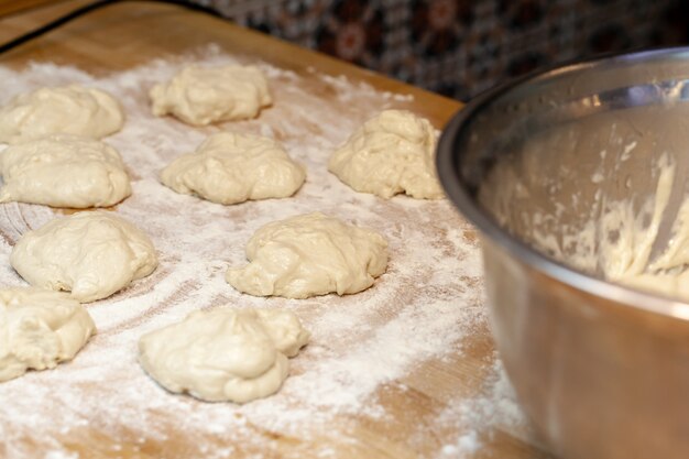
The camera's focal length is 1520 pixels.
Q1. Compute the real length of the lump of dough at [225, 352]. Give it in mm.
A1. 100

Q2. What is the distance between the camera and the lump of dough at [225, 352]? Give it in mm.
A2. 905

